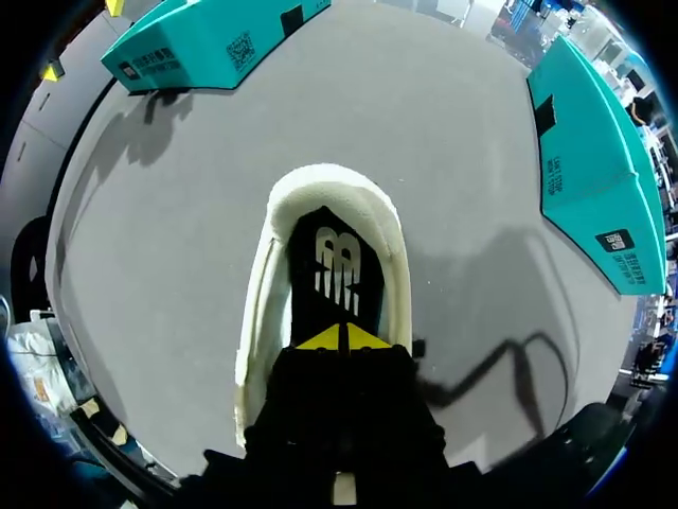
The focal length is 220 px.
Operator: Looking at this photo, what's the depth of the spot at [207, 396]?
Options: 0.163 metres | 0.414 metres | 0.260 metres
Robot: 0.163 metres
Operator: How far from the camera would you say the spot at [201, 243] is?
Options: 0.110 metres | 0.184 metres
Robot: 0.184 metres
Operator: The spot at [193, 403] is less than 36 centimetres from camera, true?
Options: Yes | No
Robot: Yes
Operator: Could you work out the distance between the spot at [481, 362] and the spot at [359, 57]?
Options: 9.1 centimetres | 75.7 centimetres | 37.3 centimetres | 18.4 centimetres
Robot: 37.3 centimetres
